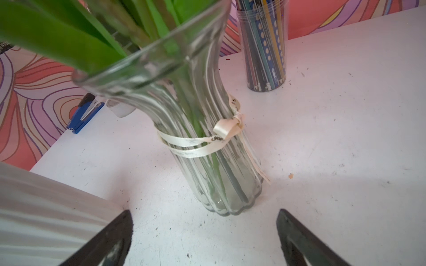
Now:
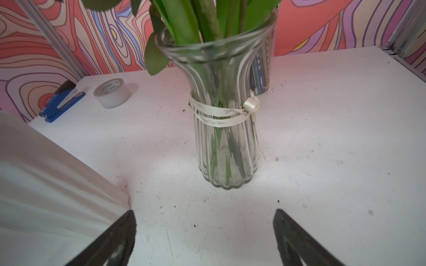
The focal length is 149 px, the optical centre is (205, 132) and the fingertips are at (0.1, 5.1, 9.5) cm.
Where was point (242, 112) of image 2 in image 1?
[211, 140]
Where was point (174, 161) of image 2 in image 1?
[173, 175]
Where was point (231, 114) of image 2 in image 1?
[197, 143]
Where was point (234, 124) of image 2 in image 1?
[209, 152]
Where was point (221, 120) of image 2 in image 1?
[188, 151]
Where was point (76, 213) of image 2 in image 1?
[62, 244]
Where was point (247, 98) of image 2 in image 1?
[219, 119]
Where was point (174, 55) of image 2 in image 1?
[101, 89]
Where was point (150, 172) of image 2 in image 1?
[149, 187]
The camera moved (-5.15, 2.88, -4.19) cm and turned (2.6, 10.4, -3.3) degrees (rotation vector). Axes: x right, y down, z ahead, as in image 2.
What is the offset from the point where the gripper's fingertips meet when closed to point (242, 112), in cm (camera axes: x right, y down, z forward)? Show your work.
In image 1: (211, 140)
Lens distortion: small
Without the rotation = (211, 140) rotated by (-2.6, -10.4, 3.3) degrees = (183, 146)
Parallax in x = 183 - 242 = -59 px
Pixels from centre = 183 - 205 = -22 px
Depth = (focal length * move right - pixels from centre * move ahead) / parallax = (149 * (-5.15) - (-22) * (-4.19)) / (-59) = (-767.35 - 92.18) / (-59) = -859.53 / (-59) = 14.6 cm
Right of the camera = (x - centre x) * depth / focal length = (242 - 205) * 14.6 / 149 = 3.6 cm
Down from the camera = (y - centre y) * depth / focal length = (112 - 132) * 14.6 / 149 = -2.0 cm
From the fingertips = (right, down, depth) - fingertips = (3.6, -2.0, 14.6) - (0.1, 5.1, 9.5) = (3.5, -7.1, 5.1) cm
Between the fingers? no
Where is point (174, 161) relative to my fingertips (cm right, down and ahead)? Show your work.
In image 1: (173, 175)
Lens distortion: small
Without the rotation = (173, 175) rotated by (-2.6, -10.4, 3.3) degrees = (140, 182)
Parallax in x = 140 - 174 = -34 px
Pixels from centre = 140 - 205 = -65 px
Depth = (focal length * move right - pixels from centre * move ahead) / parallax = (149 * (-5.15) - (-65) * (-4.19)) / (-34) = (-767.35 - 272.35) / (-34) = -1039.7 / (-34) = 30.6 cm
Right of the camera: about -6.5 cm
Down from the camera: about 5.5 cm
From the fingertips = (right, down, depth) - fingertips = (-6.5, 5.5, 30.6) - (0.1, 5.1, 9.5) = (-6.6, 0.4, 21.1) cm
Between the fingers? no
